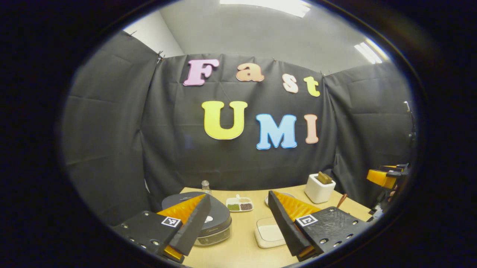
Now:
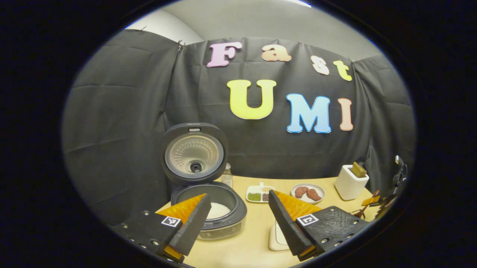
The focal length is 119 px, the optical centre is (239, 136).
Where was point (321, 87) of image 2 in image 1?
[289, 105]
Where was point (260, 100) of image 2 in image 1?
[232, 121]
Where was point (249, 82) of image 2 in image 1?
[222, 104]
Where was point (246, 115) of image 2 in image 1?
[219, 136]
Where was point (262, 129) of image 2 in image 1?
[234, 148]
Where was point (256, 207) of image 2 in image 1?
[237, 216]
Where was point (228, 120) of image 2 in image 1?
[203, 140]
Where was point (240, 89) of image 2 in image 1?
[214, 111]
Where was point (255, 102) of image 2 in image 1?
[228, 123]
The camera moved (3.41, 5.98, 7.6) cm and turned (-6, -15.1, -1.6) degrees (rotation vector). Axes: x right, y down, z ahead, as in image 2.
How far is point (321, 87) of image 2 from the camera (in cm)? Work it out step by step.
In image 1: (289, 105)
Lens distortion: too large to triangulate
Depth ≈ 68.3 cm
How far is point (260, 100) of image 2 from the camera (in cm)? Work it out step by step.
In image 1: (232, 121)
Lens distortion: too large to triangulate
Depth ≈ 77.8 cm
